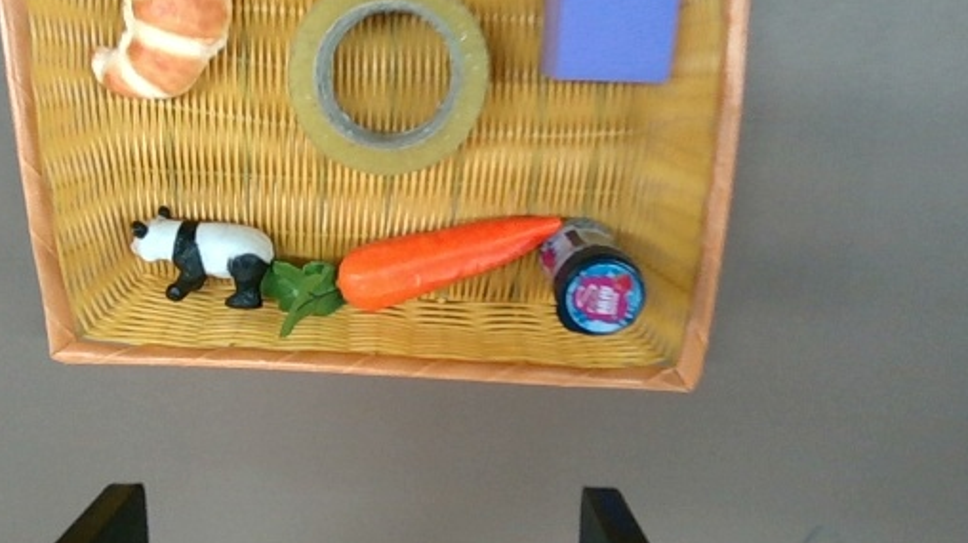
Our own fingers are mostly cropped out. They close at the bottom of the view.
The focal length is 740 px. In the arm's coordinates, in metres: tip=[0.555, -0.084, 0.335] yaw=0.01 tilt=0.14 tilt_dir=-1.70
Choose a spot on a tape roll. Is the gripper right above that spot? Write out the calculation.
Tape roll: at (376, 153)
Going straight down, the gripper lands at: (402, 240)
Error right in the picture: about -0.012 m
Error up in the picture: about 0.057 m
Picture right, in the arm's axes = (cos(yaw), sin(yaw)) = (cos(0.01), sin(0.01)) = (1.000, 0.010)
Picture up, in the arm's axes = (-sin(yaw), cos(yaw)) = (-0.010, 1.000)
Move = error right * picture right + error up * picture up = -0.012 * (1.000, 0.010) + 0.057 * (-0.010, 1.000) = (-0.013, 0.057) m
Target = tip + move = (0.555, -0.084) + (-0.013, 0.057) = (0.542, -0.027) m
Length of the move = sqrt((-0.013)^2 + 0.057^2) = 0.058 m
Lined up (within 0.02 m)? 0.058 >= 0.02, so no
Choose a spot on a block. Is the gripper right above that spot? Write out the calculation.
Block: at (608, 10)
Going straight down, the gripper lands at: (402, 240)
Error right in the picture: about 0.112 m
Error up in the picture: about 0.131 m
Picture right, in the arm's axes = (cos(yaw), sin(yaw)) = (cos(0.01), sin(0.01)) = (1.000, 0.010)
Picture up, in the arm's axes = (-sin(yaw), cos(yaw)) = (-0.010, 1.000)
Move = error right * picture right + error up * picture up = 0.112 * (1.000, 0.010) + 0.131 * (-0.010, 1.000) = (0.111, 0.132) m
Target = tip + move = (0.555, -0.084) + (0.111, 0.132) = (0.666, 0.048) m
Length of the move = sqrt(0.111^2 + 0.132^2) = 0.172 m
Lined up (within 0.02 m)? 0.172 >= 0.02, so no
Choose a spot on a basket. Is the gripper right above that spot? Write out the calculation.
Basket: at (629, 157)
Going straight down, the gripper lands at: (402, 240)
Error right in the picture: about 0.143 m
Error up in the picture: about 0.048 m
Picture right, in the arm's axes = (cos(yaw), sin(yaw)) = (cos(0.01), sin(0.01)) = (1.000, 0.010)
Picture up, in the arm's axes = (-sin(yaw), cos(yaw)) = (-0.010, 1.000)
Move = error right * picture right + error up * picture up = 0.143 * (1.000, 0.010) + 0.048 * (-0.010, 1.000) = (0.143, 0.049) m
Target = tip + move = (0.555, -0.084) + (0.143, 0.049) = (0.698, -0.035) m
Length of the move = sqrt(0.143^2 + 0.049^2) = 0.151 m
Lined up (within 0.02 m)? 0.151 >= 0.02, so no
